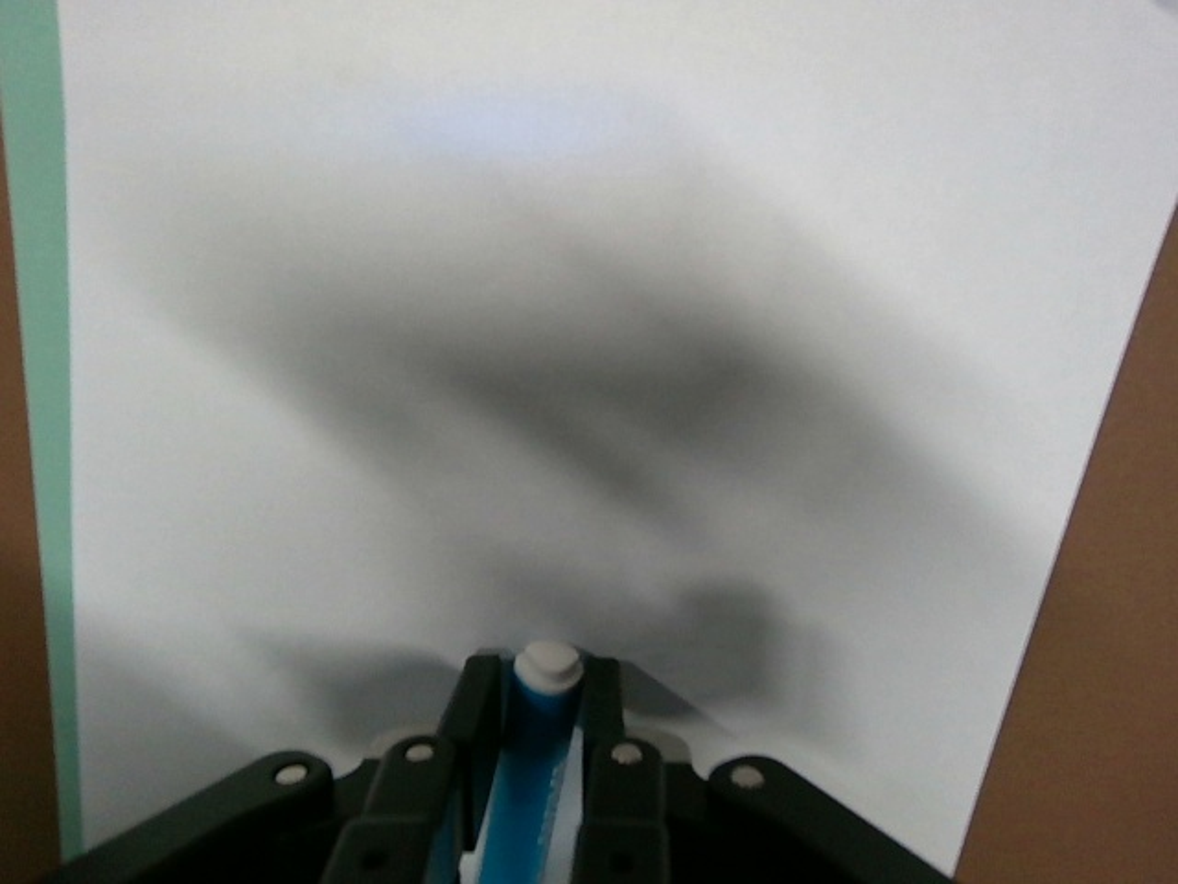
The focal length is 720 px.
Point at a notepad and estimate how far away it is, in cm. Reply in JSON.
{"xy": [553, 277], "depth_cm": 14.0}
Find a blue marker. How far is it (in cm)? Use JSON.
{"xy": [534, 774], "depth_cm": 15.0}
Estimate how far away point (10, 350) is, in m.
0.15
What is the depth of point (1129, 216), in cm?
13.2
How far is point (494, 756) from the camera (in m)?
0.15
